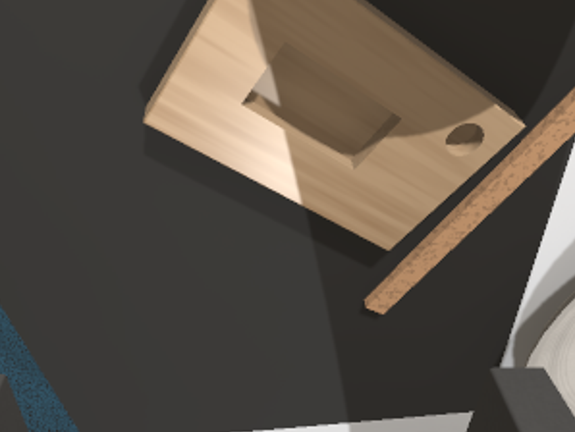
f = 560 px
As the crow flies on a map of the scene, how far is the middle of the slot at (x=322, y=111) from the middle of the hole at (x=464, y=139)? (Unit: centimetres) 5 cm.
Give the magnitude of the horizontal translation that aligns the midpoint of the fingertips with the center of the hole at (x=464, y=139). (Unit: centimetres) 7 cm.
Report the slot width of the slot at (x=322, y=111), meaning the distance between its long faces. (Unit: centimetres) 2 cm.
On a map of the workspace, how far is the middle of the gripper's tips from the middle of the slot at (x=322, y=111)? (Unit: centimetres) 3 cm.
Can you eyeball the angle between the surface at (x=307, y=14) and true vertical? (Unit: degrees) 90°.
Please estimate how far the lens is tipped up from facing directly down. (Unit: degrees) 39°.
